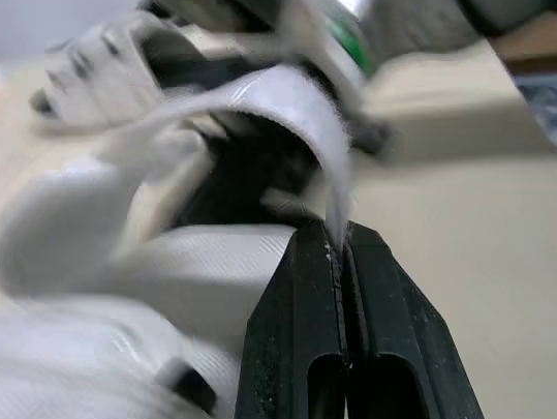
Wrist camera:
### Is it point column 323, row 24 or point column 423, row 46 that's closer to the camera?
point column 323, row 24

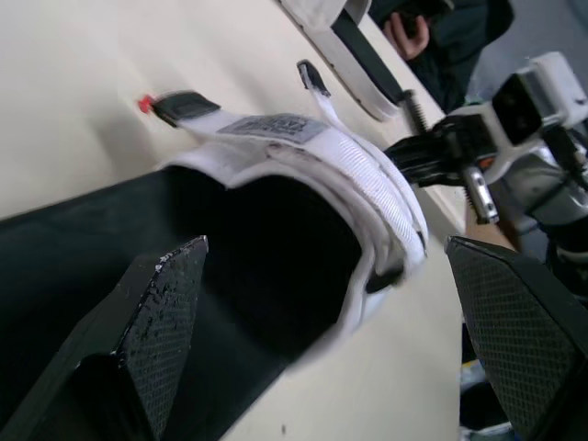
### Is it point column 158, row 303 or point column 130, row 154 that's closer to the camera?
point column 158, row 303

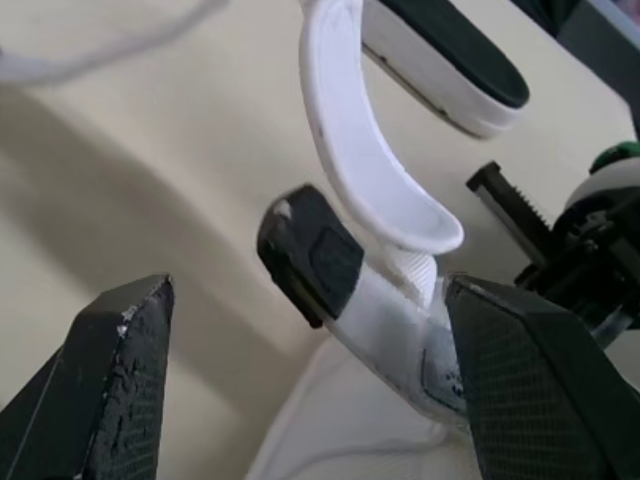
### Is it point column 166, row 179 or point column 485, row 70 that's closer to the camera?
point column 166, row 179

